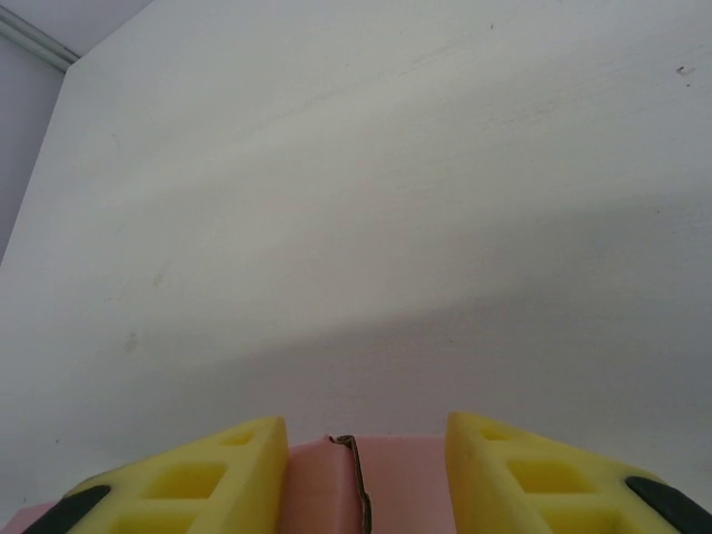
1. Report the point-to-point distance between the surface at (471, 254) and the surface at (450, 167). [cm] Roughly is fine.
5 cm
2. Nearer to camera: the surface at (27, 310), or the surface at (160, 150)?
the surface at (160, 150)
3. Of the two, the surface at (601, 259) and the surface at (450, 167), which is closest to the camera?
the surface at (601, 259)
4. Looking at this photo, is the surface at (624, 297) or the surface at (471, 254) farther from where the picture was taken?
the surface at (471, 254)
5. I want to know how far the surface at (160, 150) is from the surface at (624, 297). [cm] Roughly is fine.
38 cm
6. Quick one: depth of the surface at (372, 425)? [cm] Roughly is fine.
19 cm
